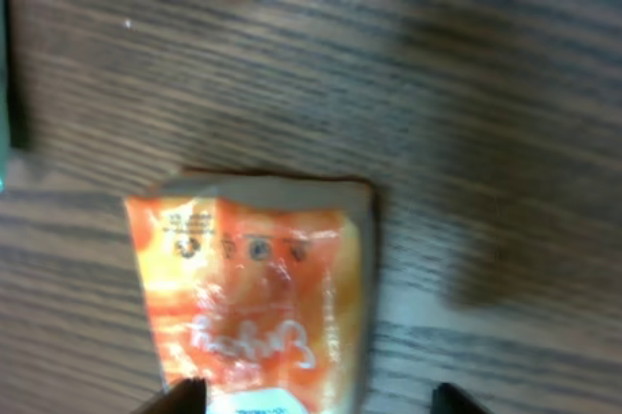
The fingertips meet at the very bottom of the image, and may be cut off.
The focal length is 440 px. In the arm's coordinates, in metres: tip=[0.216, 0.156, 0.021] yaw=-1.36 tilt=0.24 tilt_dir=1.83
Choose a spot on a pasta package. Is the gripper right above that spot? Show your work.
Pasta package: pixel (254, 242)
Going straight down, the gripper lands at: (323, 384)
Offset right in the image ≈ -0.014 m
Offset up in the image ≈ 0.034 m
Image right, in the arm's axes = (cos(yaw), sin(yaw)) = (cos(-1.36), sin(-1.36)) = (0.209, -0.978)
Image up, in the arm's axes = (-sin(yaw), cos(yaw)) = (0.978, 0.209)
Move = offset right · image right + offset up · image up = -0.014 · (0.209, -0.978) + 0.034 · (0.978, 0.209) = (0.030, 0.021) m
Goal = tip + move = (0.216, 0.156) + (0.030, 0.021) = (0.246, 0.177) m
Length of the move = √(0.030² + 0.021²) = 0.037 m
Lined up (within 0.02 m)? 0.037 ≥ 0.02, so no
